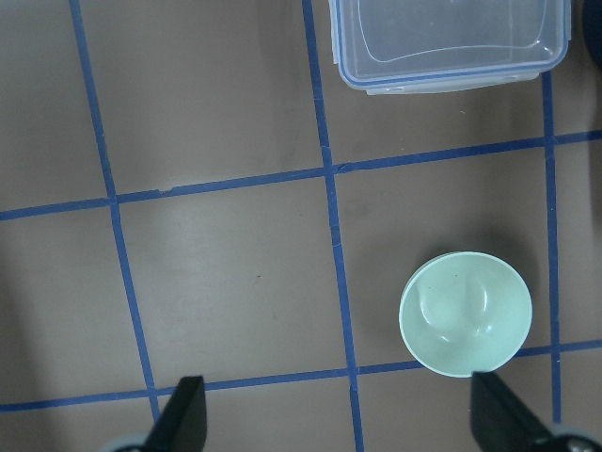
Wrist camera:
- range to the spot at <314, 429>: 0.538 meters
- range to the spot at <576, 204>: 0.478 meters
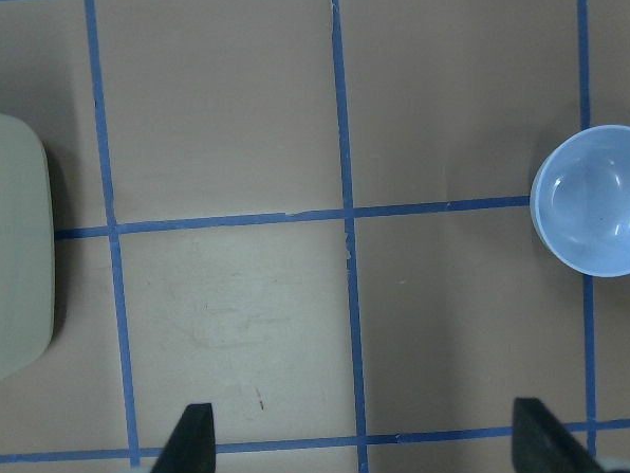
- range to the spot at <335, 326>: 0.507 meters
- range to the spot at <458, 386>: 0.510 meters
